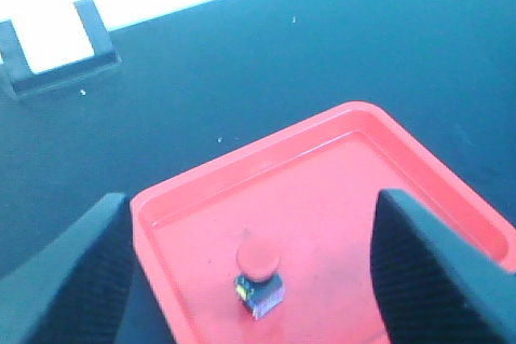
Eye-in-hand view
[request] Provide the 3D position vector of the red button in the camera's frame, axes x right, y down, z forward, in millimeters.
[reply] [-1, 135, 447]
